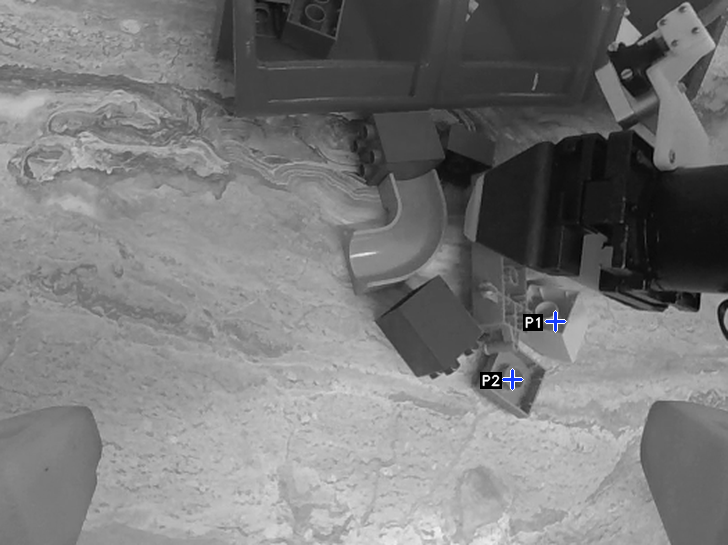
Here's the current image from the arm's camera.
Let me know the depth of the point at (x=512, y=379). 30.4 centimetres
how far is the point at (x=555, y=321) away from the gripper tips 24.2 centimetres
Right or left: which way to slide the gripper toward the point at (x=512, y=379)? Right
